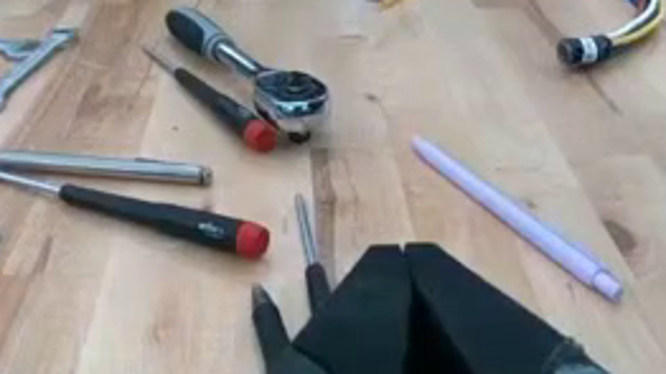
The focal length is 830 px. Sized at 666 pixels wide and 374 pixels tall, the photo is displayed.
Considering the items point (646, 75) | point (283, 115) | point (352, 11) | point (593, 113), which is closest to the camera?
point (283, 115)

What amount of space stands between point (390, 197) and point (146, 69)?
0.207 meters

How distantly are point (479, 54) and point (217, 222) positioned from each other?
0.255 meters

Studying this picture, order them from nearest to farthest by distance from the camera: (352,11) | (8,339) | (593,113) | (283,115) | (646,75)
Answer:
(8,339)
(283,115)
(593,113)
(646,75)
(352,11)

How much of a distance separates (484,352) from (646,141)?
15.75 inches

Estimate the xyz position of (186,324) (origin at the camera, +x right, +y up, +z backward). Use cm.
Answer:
(-5.7, -5.3, -32.1)

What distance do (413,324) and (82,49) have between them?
0.506 metres

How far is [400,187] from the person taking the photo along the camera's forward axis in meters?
0.404

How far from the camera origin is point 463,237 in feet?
1.214

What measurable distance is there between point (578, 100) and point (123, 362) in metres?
0.307

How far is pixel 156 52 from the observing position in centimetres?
54.2

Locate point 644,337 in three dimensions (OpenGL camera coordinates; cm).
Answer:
(11.8, -5.6, -31.7)

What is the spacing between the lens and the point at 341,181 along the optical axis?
0.409 m

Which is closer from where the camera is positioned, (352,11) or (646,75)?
(646,75)

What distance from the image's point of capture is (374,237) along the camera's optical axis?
0.370m

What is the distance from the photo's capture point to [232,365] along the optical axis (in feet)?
1.000

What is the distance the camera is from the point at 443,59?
53.5 cm

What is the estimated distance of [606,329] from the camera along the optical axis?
12.58 inches

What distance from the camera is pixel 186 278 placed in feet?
1.133

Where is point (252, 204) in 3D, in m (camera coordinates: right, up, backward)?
(-0.038, -0.008, -0.391)

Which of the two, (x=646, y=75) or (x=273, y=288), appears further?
(x=646, y=75)

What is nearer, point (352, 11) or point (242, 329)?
point (242, 329)

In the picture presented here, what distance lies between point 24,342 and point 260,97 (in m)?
0.181
